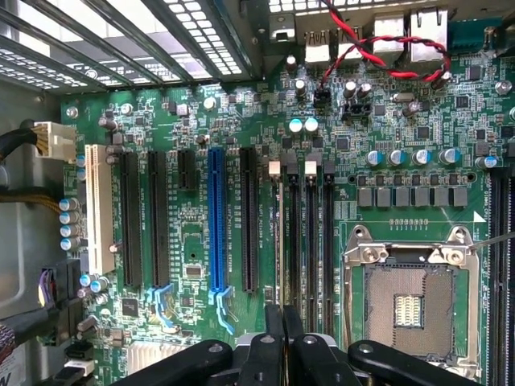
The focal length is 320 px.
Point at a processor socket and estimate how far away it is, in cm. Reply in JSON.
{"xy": [410, 301], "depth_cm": 19.0}
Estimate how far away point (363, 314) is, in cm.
19.5
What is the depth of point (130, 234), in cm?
21.3
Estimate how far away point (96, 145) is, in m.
0.205
